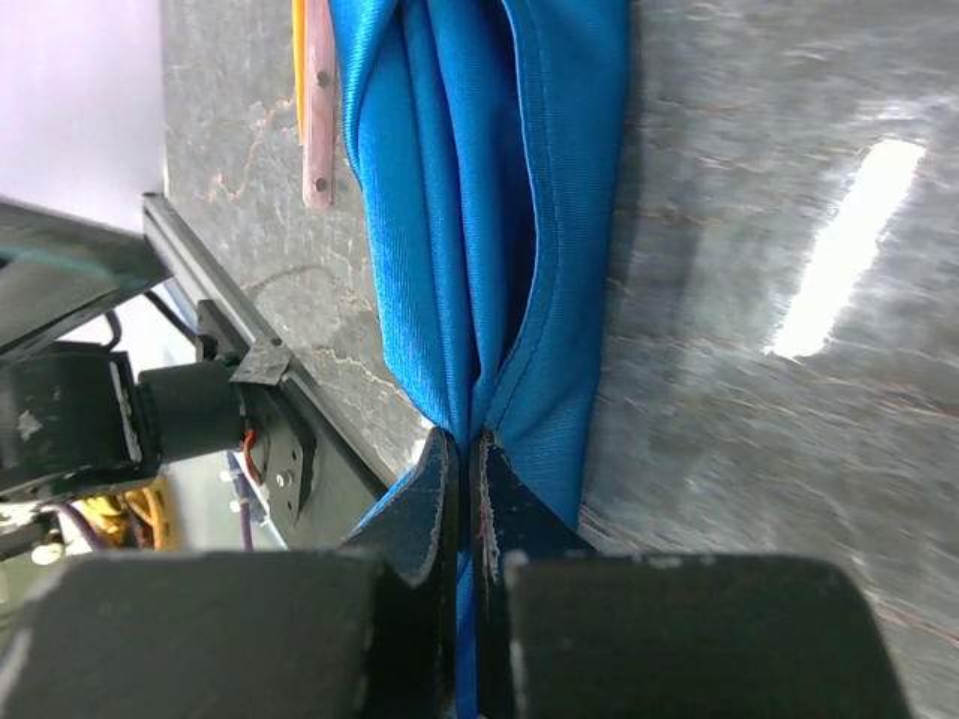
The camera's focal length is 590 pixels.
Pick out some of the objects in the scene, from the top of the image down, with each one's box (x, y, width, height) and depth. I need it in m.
1. pink plastic strip: [303, 0, 33, 210], 0.262 m
2. yellow plastic strip: [292, 0, 15, 144], 0.273 m

